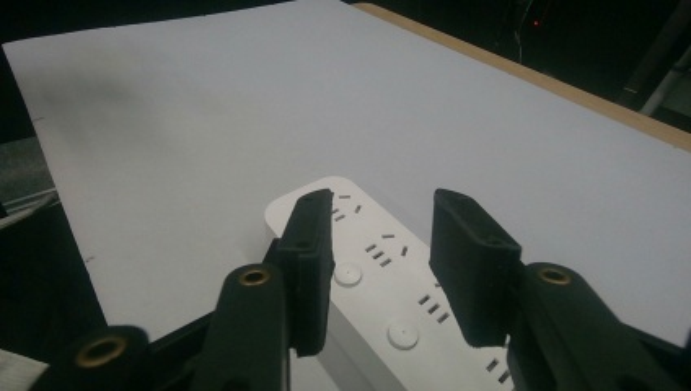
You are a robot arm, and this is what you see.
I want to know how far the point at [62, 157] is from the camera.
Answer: It's 11.4 inches away.
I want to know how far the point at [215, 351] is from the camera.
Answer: It's 2.2 inches away.
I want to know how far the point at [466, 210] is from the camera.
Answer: It's 2.9 inches away.
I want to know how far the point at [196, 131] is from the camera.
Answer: It's 13.0 inches away.
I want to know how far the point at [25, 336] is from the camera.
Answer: It's 9.0 inches away.
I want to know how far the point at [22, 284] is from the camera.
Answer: It's 10.0 inches away.
